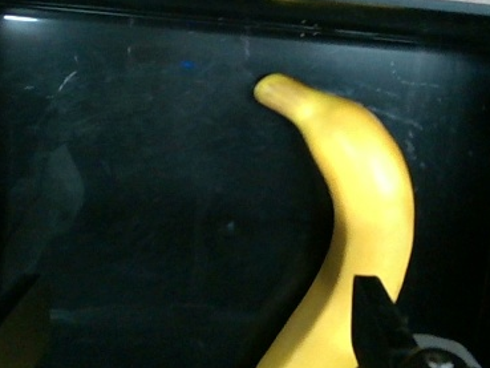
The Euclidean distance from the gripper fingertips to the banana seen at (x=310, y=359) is 0.115 m.
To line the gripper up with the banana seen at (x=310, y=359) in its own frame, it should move 0.048 m right and 0.067 m down.
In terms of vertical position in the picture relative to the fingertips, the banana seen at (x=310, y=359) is further down.
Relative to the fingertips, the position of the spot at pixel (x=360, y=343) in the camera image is lower.
